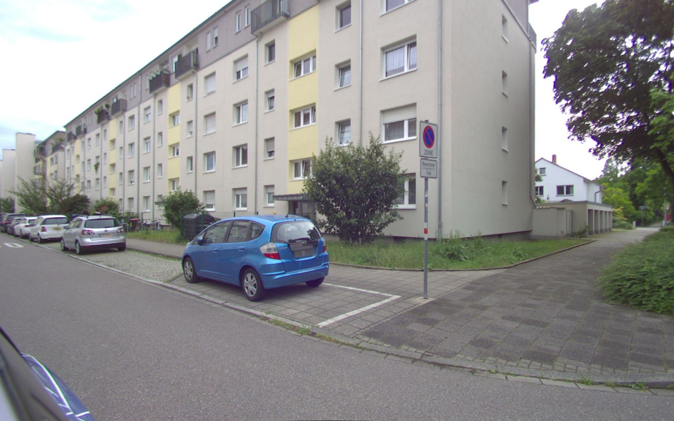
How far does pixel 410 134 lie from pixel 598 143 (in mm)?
14560

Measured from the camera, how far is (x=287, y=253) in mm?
6142

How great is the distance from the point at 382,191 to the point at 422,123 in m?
6.10

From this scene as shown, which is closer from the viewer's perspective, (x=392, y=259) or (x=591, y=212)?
(x=392, y=259)

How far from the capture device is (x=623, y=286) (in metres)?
6.09

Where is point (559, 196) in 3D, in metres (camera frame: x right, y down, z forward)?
(30.99, -1.65, 47.60)

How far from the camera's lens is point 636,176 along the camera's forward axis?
6229 centimetres

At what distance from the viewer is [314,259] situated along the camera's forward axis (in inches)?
259

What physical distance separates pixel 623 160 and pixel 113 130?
1848 inches

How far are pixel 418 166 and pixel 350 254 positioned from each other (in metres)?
5.34

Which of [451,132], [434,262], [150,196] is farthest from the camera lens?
[150,196]

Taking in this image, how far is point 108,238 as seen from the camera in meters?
14.6

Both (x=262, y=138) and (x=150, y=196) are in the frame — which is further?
(x=150, y=196)

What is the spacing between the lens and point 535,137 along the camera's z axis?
22.5m

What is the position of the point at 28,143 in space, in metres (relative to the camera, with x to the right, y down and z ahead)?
(-57.04, -12.11, 65.96)

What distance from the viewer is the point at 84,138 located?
48.4 metres

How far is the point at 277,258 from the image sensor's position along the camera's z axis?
5.94 metres

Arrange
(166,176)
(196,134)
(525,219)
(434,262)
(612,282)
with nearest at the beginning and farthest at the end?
(612,282), (434,262), (525,219), (196,134), (166,176)

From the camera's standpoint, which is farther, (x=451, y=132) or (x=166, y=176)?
(x=166, y=176)

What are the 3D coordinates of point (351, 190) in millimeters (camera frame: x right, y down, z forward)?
(660, -615, 11982)

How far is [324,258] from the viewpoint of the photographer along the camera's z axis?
665 cm

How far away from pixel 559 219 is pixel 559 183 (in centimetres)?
3160

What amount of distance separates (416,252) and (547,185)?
47.6 m
